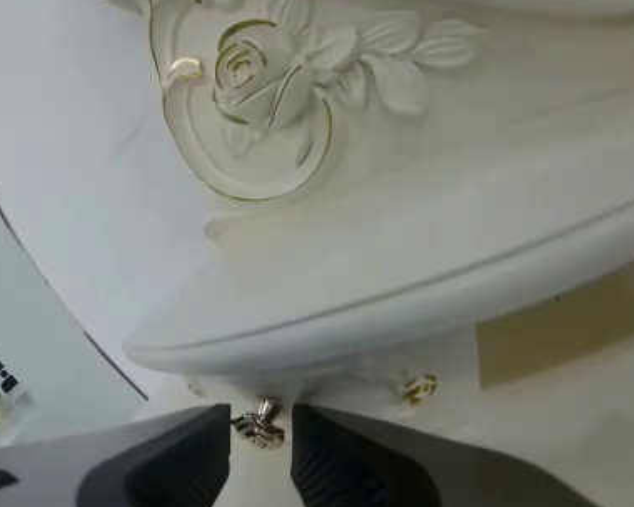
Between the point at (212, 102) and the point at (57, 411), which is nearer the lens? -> The point at (212, 102) is closest.
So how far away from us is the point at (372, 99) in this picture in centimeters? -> Depth: 14 centimeters.
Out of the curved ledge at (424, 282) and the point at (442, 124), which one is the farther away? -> The farther one is the point at (442, 124).
